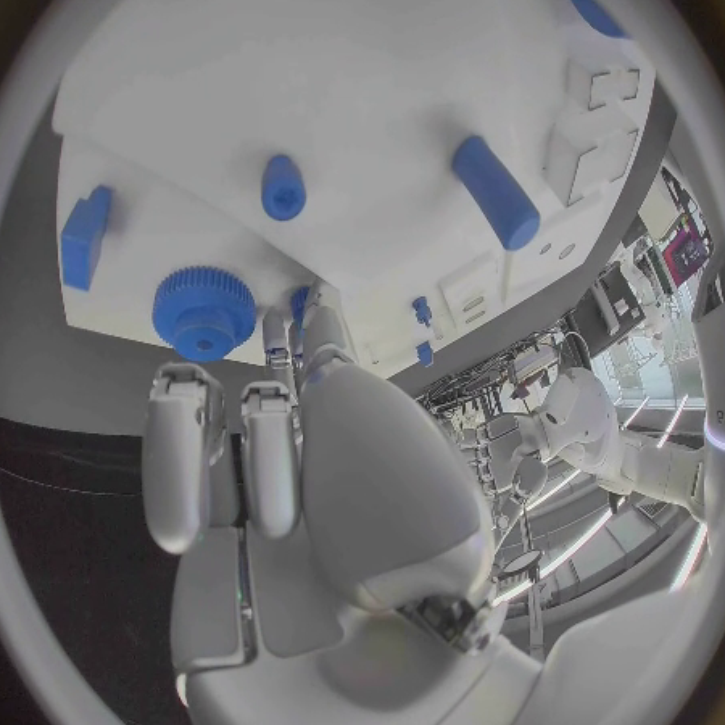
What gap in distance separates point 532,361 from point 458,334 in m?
0.733

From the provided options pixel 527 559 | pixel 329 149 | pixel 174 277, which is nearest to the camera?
pixel 329 149

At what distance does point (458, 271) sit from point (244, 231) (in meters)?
0.154

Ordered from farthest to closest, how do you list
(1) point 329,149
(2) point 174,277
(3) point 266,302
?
(3) point 266,302 → (2) point 174,277 → (1) point 329,149

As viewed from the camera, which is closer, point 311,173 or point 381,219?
point 311,173

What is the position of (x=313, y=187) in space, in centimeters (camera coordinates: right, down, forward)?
(-1.8, -5.2, 6.9)

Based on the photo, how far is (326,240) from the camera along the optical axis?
94 millimetres

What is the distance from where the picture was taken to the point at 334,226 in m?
0.088

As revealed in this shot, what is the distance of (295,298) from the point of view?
129 millimetres

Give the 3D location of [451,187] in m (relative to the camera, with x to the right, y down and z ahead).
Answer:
(0.041, -0.063, 0.082)

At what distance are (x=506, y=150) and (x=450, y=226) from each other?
0.045m

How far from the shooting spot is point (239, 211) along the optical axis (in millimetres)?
64

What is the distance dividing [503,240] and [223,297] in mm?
124

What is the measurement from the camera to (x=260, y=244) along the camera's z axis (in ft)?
0.299

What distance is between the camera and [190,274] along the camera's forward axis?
82 mm

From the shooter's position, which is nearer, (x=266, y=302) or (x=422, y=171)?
(x=422, y=171)

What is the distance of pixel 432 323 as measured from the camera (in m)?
0.234

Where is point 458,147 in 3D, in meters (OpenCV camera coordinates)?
(0.038, -0.068, 0.065)

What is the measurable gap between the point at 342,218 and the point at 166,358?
0.160 metres

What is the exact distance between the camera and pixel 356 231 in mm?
95

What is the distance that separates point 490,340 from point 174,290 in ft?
1.625

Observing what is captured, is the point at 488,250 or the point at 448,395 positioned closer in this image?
the point at 488,250

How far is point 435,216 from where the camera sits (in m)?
0.096
